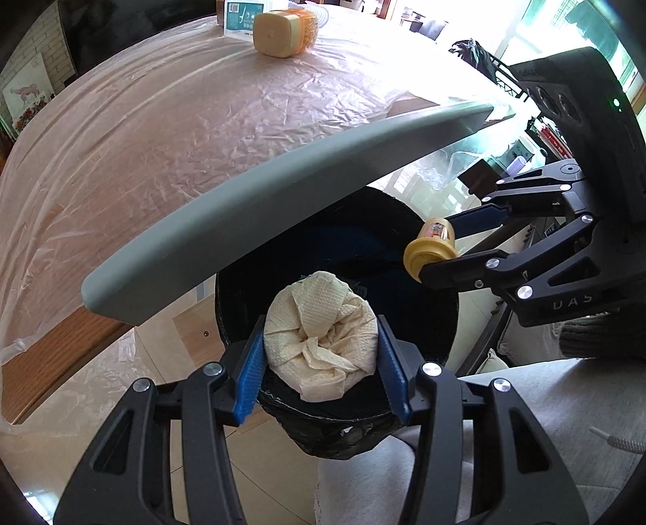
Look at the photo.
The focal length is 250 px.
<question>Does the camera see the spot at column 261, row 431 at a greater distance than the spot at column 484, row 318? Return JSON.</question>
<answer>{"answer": false}</answer>
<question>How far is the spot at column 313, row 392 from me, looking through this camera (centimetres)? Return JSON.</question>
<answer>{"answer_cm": 8.9}</answer>
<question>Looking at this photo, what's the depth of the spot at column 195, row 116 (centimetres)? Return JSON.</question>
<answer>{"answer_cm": 11.1}</answer>
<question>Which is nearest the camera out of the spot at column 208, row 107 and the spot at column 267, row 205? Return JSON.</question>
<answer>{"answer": "spot at column 267, row 205"}</answer>
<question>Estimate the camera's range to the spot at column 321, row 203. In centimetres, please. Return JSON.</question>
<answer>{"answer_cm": 10.4}</answer>
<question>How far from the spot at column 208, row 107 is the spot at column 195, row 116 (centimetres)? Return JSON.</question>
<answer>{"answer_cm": 1.1}</answer>
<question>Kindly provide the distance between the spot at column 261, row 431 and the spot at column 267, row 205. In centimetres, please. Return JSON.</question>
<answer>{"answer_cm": 77.9}</answer>
